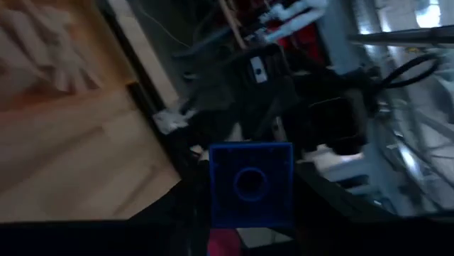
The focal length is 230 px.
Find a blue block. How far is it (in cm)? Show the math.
Position in the image: (251, 166)
Endpoints: (251, 143), (251, 227)
Size in the image = 227 - 143 = 84 px
Real size ≈ 3.3 cm
Distance from the camera = focal length · real size / size in the image = 230 · 3.3 / 84 = 9.0 cm
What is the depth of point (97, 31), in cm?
45.2
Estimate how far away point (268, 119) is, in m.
0.218
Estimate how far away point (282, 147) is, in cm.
8.9
